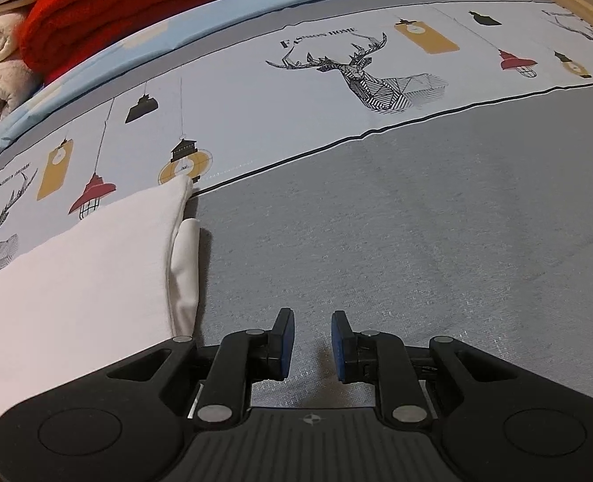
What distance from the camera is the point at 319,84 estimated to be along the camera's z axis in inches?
14.69

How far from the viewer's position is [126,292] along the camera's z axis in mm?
266

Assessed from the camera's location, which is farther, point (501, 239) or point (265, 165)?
point (265, 165)

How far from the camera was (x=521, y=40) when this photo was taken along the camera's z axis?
387 mm

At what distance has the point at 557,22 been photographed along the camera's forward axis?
1.395 feet

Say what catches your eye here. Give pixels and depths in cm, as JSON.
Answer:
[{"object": "red knitted blanket", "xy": [117, 1], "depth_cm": 53.4}, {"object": "grey bed cover", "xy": [449, 231], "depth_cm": 24.4}]

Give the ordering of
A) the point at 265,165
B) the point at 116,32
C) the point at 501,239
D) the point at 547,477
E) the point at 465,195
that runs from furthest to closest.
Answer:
the point at 116,32
the point at 265,165
the point at 465,195
the point at 501,239
the point at 547,477

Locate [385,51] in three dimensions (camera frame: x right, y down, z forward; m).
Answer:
(0.122, -0.264, 0.396)

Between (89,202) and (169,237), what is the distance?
16.4cm

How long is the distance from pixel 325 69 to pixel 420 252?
0.28 metres

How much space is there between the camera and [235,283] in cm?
25.6

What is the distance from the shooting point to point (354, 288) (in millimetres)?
236

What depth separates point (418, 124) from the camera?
31.0 centimetres

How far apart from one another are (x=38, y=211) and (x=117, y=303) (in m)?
0.25

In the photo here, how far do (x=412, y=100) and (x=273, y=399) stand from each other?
329 millimetres

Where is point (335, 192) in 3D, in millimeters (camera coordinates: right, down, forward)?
(34, -42, 284)

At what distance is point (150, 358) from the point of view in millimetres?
81

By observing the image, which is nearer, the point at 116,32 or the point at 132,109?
the point at 132,109
